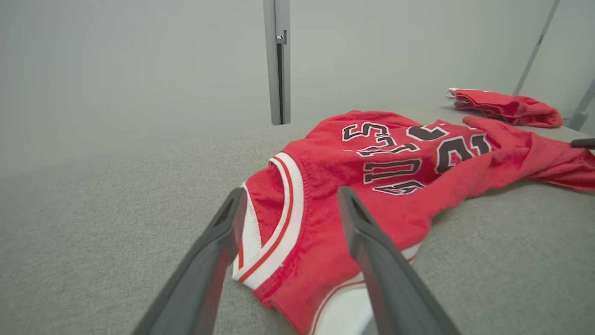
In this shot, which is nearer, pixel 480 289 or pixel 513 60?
pixel 480 289

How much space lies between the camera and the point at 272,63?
632mm

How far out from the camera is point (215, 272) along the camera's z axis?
0.227ft

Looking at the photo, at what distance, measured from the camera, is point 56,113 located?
537 mm

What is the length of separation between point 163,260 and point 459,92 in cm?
57.7

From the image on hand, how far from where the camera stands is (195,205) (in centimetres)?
22.2

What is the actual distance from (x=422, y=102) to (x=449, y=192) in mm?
775

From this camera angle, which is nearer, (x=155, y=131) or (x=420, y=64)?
(x=155, y=131)

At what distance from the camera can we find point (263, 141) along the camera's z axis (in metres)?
0.35

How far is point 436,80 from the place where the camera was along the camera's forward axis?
78.3 cm

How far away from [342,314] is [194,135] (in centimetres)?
67.0

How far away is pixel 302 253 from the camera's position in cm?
16.0

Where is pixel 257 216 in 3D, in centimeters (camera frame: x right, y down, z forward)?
(-3.3, 3.0, 18.0)

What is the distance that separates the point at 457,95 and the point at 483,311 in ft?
1.50

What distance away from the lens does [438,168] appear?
218 mm

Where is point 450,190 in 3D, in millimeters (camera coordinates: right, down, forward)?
(127, 9, 187)

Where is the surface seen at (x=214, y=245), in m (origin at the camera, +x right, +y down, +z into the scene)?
(-0.027, 0.022, 0.074)

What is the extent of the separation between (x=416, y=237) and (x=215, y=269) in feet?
0.45

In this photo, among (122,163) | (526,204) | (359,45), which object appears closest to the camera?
(526,204)

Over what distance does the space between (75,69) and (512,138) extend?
84.6cm

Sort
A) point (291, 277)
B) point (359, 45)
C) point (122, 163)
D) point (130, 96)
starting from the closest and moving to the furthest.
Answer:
point (291, 277) → point (122, 163) → point (130, 96) → point (359, 45)

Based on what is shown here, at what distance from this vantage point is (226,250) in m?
0.08

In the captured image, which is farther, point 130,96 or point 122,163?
point 130,96
